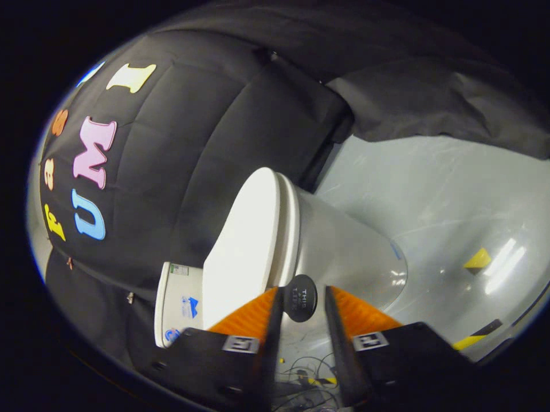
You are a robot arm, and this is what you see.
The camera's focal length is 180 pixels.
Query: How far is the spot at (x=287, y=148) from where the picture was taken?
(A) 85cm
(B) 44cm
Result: (A) 85cm
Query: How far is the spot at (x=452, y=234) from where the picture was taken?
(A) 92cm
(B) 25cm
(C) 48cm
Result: (B) 25cm
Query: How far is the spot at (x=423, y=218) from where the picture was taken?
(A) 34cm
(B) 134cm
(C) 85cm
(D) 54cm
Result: (A) 34cm
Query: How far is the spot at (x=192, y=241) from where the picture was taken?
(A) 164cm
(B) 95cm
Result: (B) 95cm
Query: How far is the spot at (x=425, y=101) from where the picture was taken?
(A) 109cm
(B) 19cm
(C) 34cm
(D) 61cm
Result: (C) 34cm
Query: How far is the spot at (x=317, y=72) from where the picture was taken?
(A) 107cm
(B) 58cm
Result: (B) 58cm
